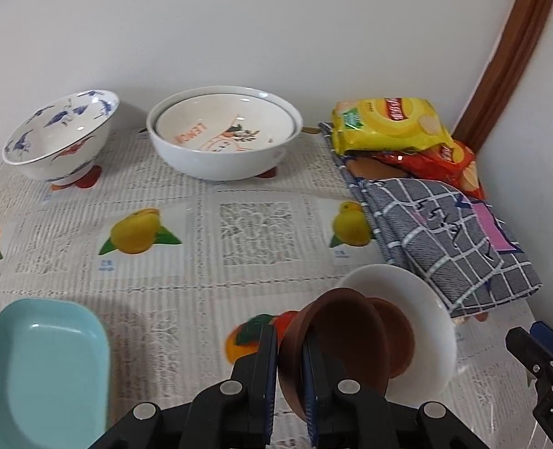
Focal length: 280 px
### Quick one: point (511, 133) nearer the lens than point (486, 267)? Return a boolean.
false

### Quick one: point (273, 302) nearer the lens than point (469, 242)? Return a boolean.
true

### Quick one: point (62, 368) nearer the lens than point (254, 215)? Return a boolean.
true

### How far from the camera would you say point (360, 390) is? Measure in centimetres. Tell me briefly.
Roughly 6.8 cm.

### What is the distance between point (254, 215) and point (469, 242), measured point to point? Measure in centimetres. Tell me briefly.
Around 28.9 cm.

